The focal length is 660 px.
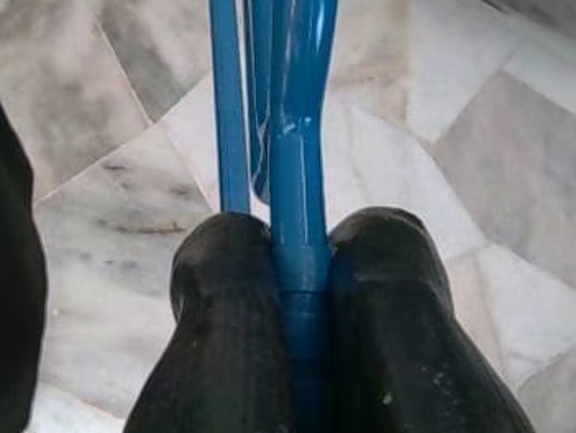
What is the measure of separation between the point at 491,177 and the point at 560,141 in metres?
0.125

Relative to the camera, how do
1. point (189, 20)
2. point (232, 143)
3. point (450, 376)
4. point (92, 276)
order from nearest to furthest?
point (450, 376), point (232, 143), point (92, 276), point (189, 20)

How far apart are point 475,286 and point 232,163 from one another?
0.777 metres

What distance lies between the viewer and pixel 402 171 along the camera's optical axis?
903mm

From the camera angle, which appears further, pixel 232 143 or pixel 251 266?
pixel 232 143

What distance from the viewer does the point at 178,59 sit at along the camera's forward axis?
0.918 meters

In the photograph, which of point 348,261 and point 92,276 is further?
point 92,276

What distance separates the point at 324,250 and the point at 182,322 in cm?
2.3

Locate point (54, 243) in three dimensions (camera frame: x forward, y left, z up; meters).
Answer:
(0.798, 0.288, -0.034)

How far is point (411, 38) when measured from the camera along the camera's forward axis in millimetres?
985

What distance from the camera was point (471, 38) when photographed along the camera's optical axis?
1.000m

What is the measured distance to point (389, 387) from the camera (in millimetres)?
62

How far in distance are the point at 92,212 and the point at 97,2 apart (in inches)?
12.77

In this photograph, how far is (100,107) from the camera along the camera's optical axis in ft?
2.871

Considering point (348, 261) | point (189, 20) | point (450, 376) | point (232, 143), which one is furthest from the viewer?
point (189, 20)

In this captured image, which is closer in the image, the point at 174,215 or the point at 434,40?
the point at 174,215

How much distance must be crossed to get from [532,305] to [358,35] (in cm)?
44.8

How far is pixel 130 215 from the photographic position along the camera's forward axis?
826mm

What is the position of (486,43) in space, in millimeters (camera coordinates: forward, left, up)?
(1002, -294, 257)

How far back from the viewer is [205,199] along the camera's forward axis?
2.781ft

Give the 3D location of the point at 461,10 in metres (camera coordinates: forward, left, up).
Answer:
(1.017, -0.262, 0.311)

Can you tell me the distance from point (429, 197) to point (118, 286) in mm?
421

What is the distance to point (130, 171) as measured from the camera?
847 millimetres
